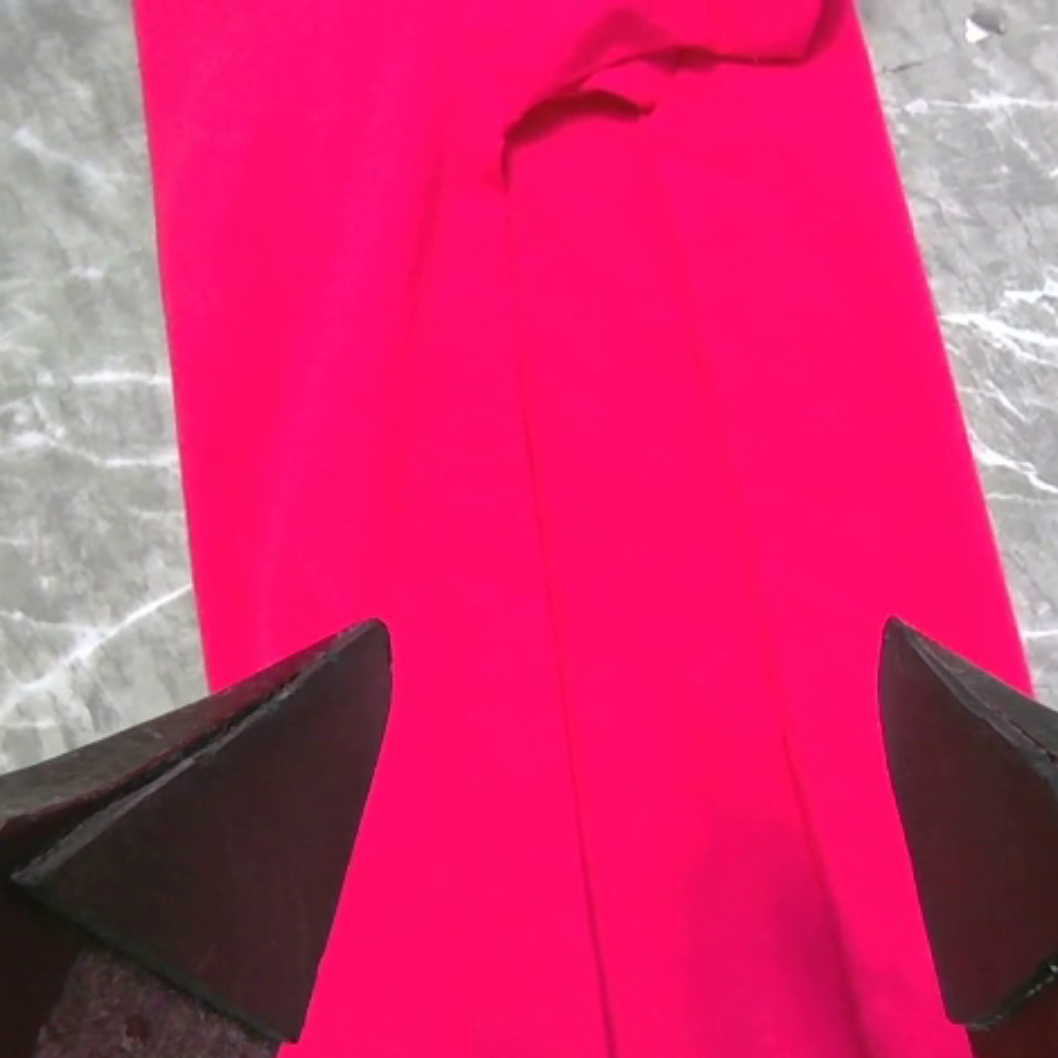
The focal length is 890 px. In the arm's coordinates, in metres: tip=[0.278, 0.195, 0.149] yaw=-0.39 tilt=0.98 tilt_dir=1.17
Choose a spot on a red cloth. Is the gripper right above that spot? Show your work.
Red cloth: pixel (560, 366)
Spot straight below the gripper: (640, 637)
Offset right in the picture ≈ -0.027 m
Offset up in the picture ≈ 0.089 m
Picture right, in the arm's axes = (cos(yaw), sin(yaw)) = (cos(-0.39), sin(-0.39)) = (0.925, -0.380)
Picture up, in the arm's axes = (-sin(yaw), cos(yaw)) = (0.380, 0.925)
Move = offset right * picture right + offset up * picture up = -0.027 * (0.925, -0.380) + 0.089 * (0.380, 0.925) = (0.009, 0.093) m
Target = tip + move = (0.278, 0.195) + (0.009, 0.093) = (0.287, 0.288) m
Length of the move = sqrt(0.009^2 + 0.093^2) = 0.093 m
Lined up (within 0.02 m)? 0.093 >= 0.02, so no
